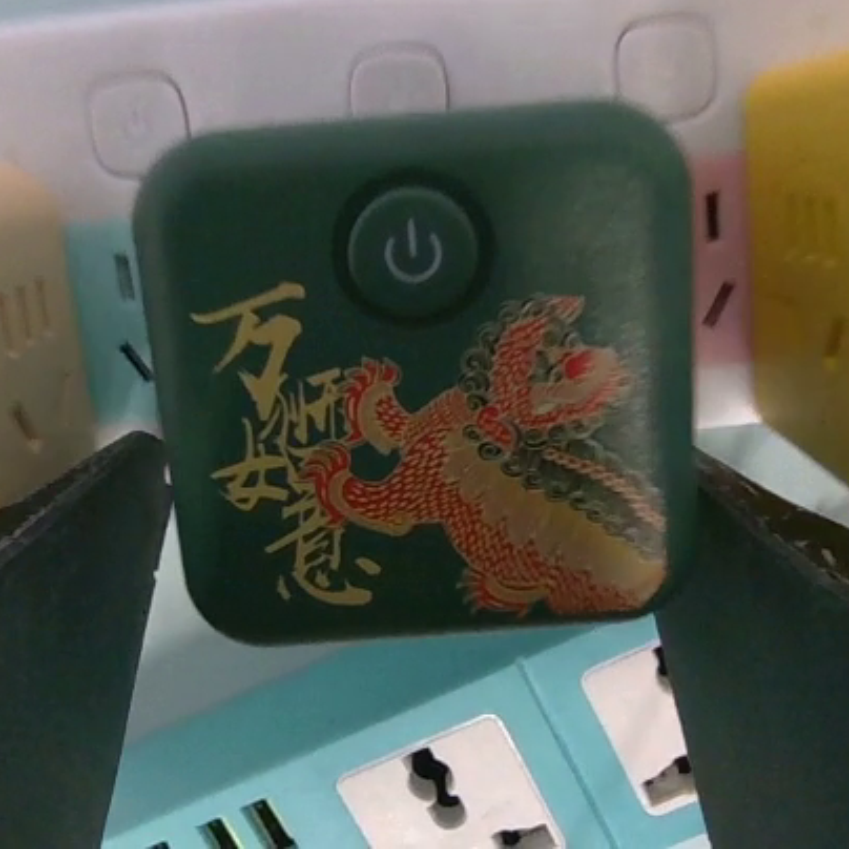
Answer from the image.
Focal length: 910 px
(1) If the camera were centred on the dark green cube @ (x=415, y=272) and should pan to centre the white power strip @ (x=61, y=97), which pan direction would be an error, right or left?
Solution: right
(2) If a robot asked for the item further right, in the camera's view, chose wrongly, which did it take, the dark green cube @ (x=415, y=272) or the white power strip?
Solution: the white power strip
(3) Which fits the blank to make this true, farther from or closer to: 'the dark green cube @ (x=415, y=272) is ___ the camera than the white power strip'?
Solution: closer to
